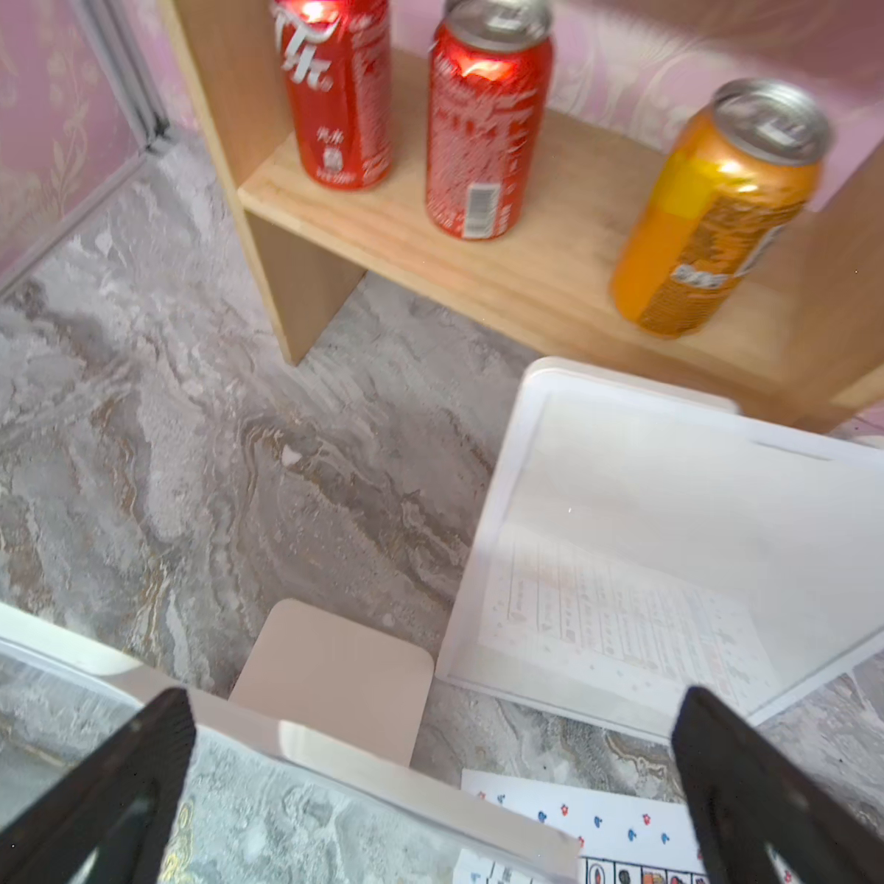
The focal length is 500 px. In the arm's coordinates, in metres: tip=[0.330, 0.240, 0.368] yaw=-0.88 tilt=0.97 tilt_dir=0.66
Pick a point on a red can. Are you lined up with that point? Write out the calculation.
Red can: at (493, 53)
Going straight down, the gripper lands at: (406, 725)
Error right in the picture ≈ 0.028 m
Error up in the picture ≈ 0.257 m
Picture right, in the arm's axes = (cos(yaw), sin(yaw)) = (cos(-0.88), sin(-0.88)) = (0.637, -0.771)
Picture up, in the arm's axes = (-sin(yaw), cos(yaw)) = (0.771, 0.637)
Move = error right * picture right + error up * picture up = 0.028 * (0.637, -0.771) + 0.257 * (0.771, 0.637) = (0.216, 0.142) m
Goal = tip + move = (0.330, 0.240) + (0.216, 0.142) = (0.546, 0.382) m
Length of the move = sqrt(0.216^2 + 0.142^2) = 0.258 m
Lined up (within 0.02 m)? 0.258 >= 0.02, so no
